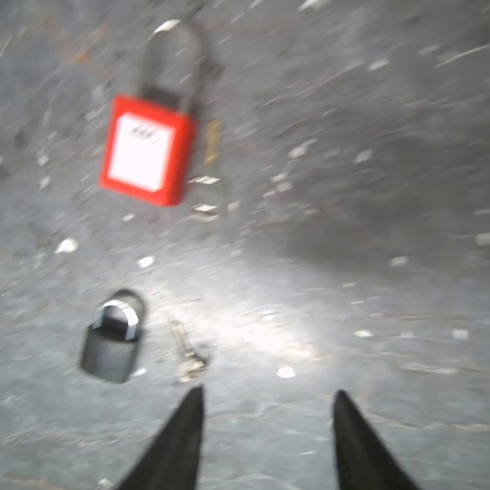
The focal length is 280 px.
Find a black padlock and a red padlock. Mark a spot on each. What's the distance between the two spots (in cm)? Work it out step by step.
Black padlock: at (112, 341), depth ≈ 17.2 cm
Red padlock: at (150, 131), depth ≈ 14.2 cm
Gap in the image plane ≈ 11.7 cm
Depth gap = 17.2 − 14.2 = 3.0 cm
Distance = √(gap in the image plane² + depth gap²) = √(11.7² + 3.0²) = 12.1 cm
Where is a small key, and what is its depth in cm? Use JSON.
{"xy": [194, 366], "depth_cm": 18.4}
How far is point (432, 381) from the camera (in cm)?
17.7
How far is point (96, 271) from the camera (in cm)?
17.7
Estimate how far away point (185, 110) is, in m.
0.159
